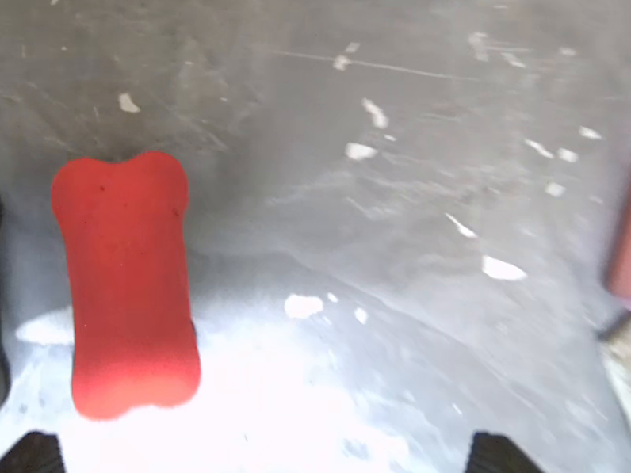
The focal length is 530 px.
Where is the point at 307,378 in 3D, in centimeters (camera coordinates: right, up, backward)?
(-0.4, -4.5, -19.4)

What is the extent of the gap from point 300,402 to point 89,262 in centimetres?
8.8

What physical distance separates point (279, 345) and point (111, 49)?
109mm

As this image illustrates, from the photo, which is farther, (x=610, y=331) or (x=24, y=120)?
(x=610, y=331)

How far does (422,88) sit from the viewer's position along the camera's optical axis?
19.4 centimetres

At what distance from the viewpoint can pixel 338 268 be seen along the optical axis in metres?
0.193

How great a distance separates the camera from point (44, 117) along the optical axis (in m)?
0.154

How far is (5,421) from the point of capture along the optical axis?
163mm

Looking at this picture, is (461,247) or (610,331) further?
(610,331)

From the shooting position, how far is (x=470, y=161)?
20.4 centimetres

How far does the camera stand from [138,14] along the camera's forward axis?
0.521ft

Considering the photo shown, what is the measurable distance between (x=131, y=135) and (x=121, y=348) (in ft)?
0.202

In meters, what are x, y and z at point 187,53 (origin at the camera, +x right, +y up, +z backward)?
(-0.043, 0.057, -0.165)

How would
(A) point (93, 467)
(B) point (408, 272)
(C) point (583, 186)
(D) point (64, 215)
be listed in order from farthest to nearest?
(C) point (583, 186) → (B) point (408, 272) → (A) point (93, 467) → (D) point (64, 215)

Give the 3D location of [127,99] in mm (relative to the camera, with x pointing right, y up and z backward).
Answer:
(-61, 42, -162)

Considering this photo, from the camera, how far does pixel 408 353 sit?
0.206 m

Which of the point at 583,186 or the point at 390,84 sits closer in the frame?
the point at 390,84

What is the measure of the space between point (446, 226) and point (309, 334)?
0.063 m

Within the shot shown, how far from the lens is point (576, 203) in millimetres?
222

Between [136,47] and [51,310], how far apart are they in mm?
83

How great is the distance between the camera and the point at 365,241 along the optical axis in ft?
0.639

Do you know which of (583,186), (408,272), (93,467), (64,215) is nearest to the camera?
(64,215)
